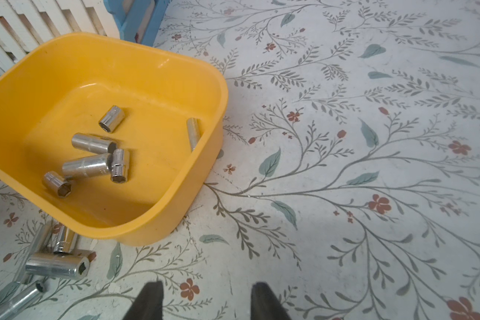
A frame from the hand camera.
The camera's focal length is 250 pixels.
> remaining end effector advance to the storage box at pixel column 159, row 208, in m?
0.064m
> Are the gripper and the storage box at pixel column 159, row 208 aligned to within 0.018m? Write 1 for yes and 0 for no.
0
